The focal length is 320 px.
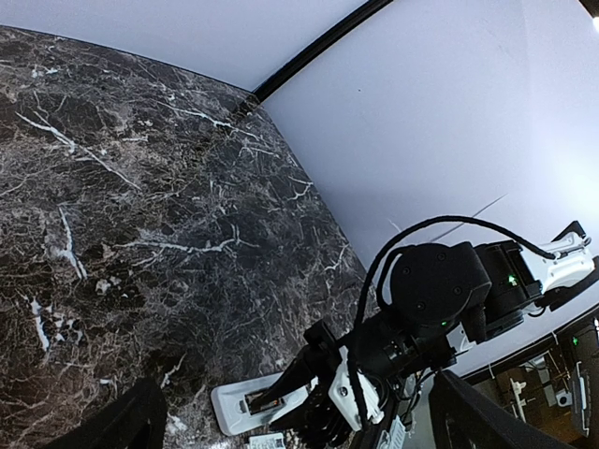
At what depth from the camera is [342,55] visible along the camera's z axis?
0.791 meters

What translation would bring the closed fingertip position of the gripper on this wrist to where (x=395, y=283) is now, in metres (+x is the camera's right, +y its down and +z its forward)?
(0.067, -0.015, 0.114)

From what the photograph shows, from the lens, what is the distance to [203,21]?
51.6 centimetres

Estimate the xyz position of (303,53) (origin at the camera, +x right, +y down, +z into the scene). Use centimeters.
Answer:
(3.4, -47.7, 80.5)

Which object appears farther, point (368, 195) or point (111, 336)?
point (368, 195)

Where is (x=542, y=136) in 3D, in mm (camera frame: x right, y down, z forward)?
(608, -218, 593)

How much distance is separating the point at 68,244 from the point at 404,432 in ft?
2.010

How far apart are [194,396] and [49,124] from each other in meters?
0.313

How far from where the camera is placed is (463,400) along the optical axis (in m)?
0.070

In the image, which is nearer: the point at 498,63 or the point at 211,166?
the point at 211,166

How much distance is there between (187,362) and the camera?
0.270m

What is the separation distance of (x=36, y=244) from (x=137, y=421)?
217mm

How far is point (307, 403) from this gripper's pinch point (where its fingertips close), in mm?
118

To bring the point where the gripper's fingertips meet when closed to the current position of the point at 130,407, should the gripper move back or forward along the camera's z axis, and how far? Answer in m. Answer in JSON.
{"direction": "back", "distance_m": 0.022}

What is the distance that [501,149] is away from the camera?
2.125 ft

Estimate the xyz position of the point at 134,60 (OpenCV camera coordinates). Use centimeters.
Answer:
(-26.4, -27.7, 44.5)

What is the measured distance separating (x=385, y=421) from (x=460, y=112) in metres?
0.698

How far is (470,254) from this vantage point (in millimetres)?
199

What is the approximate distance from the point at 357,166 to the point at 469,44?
45.0 cm

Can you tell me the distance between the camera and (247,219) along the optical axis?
47.9 cm

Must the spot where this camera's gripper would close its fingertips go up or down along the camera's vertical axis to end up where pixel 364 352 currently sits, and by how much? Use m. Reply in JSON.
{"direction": "down", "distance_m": 0.050}

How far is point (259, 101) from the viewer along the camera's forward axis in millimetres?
855

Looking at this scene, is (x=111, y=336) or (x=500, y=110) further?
(x=500, y=110)

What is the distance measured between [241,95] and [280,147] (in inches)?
6.45

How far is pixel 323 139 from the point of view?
0.843m

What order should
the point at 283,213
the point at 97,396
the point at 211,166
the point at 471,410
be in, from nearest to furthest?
the point at 471,410 → the point at 97,396 → the point at 211,166 → the point at 283,213

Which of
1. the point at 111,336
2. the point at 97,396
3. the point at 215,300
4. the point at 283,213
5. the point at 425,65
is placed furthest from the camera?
the point at 425,65
